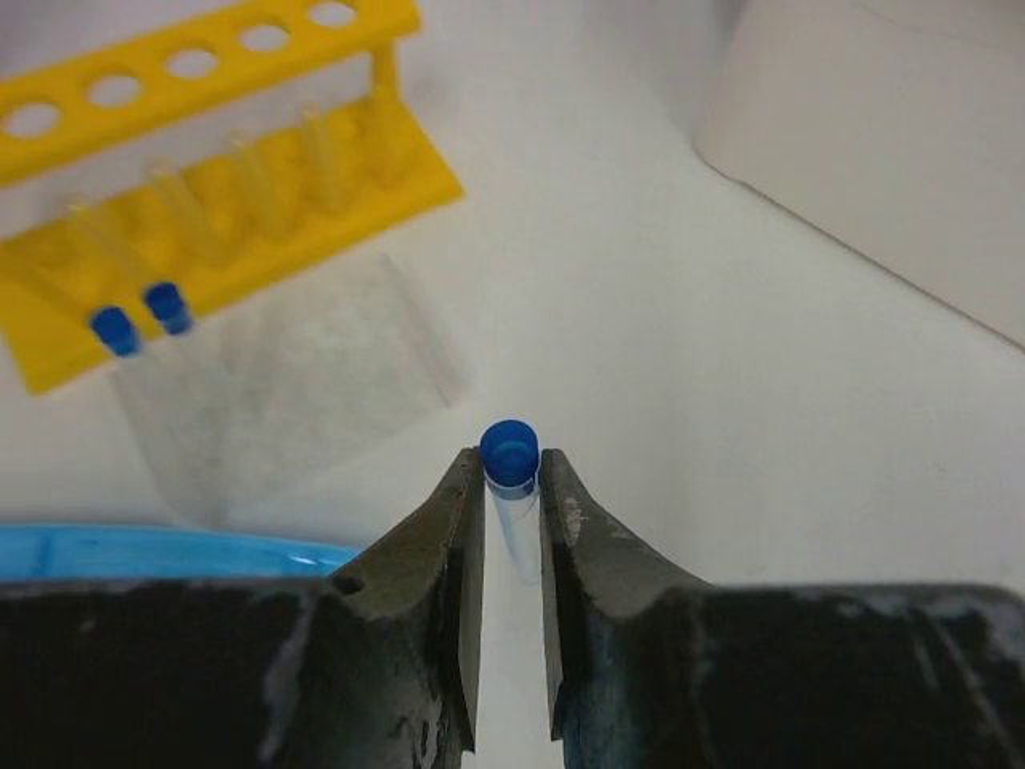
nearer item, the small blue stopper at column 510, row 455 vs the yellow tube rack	the small blue stopper
